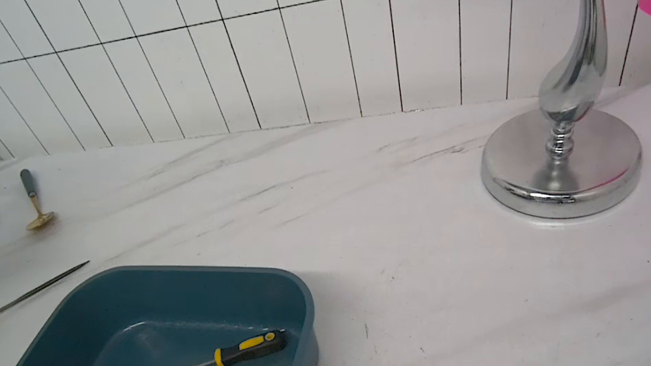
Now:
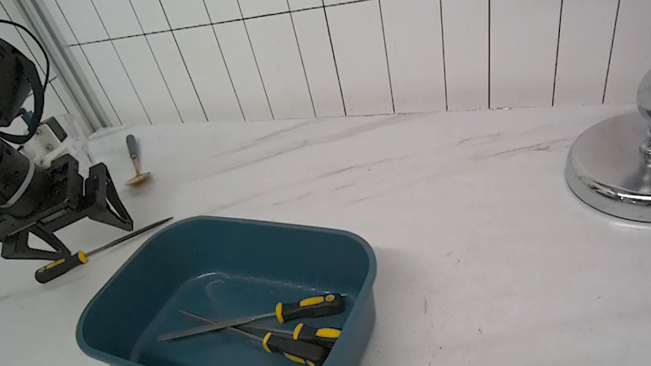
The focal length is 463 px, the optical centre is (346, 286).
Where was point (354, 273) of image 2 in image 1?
[291, 306]
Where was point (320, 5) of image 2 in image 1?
[218, 19]
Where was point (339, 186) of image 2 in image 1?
[263, 208]
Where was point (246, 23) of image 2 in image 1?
[140, 40]
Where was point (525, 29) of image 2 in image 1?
[428, 31]
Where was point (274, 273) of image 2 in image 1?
[207, 314]
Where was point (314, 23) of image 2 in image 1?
[214, 36]
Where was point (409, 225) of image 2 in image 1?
[340, 245]
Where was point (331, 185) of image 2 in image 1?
[255, 208]
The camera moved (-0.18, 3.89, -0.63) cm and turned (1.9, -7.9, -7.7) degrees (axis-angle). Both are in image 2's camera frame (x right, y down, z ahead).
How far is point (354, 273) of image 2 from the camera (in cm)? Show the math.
Same point in image 1: (291, 306)
Lens distortion: small
With the camera's turn undone = (291, 306) rotated by (-1.9, 7.9, 7.7) degrees = (352, 318)
Parallax in y = 318 - 273 = 45 px
Pixels from centre = 318 - 286 = 32 px
Depth = (focal length * move down - pixels from centre * move ahead) / parallax = (463 * 3.89 - 32 * (-0.63)) / 45 = (1801.07 - (-20.16)) / 45 = 1821.23 / 45 = 40.5 cm
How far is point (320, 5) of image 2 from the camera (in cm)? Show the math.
Same point in image 1: (218, 19)
Lens distortion: small, but non-square pixels can throw off triangulation
Estimated depth ~ 61.5 cm
